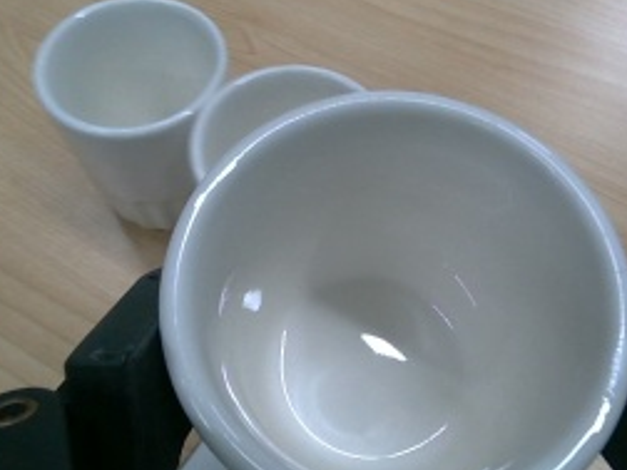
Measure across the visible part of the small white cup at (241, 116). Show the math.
Actual span ≈ 5.2 cm
Opposite edges: (189, 146), (326, 70)
Apparent span = √((326 − 189)² + (146 − 70)²) = 157 px
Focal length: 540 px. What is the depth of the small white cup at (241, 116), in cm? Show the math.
Depth = focal length × actual span / apparent span = 540 × 5.2 / 157 = 17.9 cm
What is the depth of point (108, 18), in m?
0.189
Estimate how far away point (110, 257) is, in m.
0.220
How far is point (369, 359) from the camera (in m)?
0.095
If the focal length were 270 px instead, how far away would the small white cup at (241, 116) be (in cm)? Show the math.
Depth = focal length × actual span / apparent span = 270 × 5.2 / 157 = 8.9 cm
